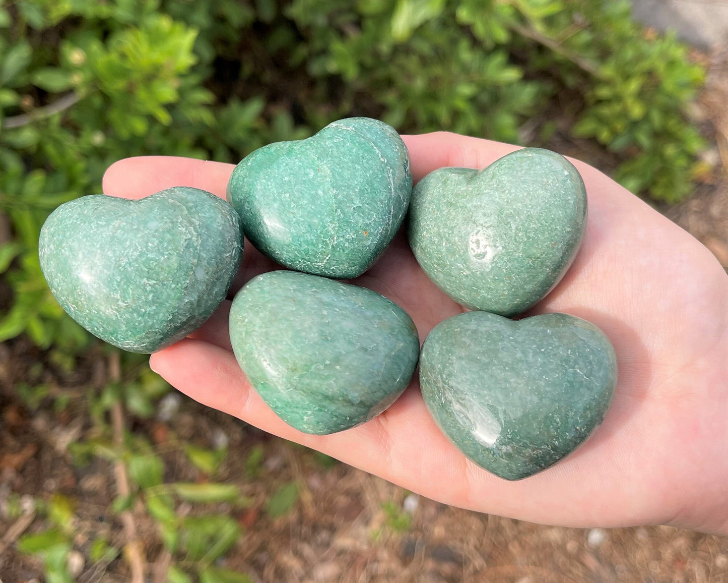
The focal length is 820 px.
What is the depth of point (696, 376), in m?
0.21
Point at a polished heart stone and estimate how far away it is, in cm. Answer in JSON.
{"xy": [142, 264], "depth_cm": 19.0}
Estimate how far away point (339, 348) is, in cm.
19.1
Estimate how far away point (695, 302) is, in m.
0.21
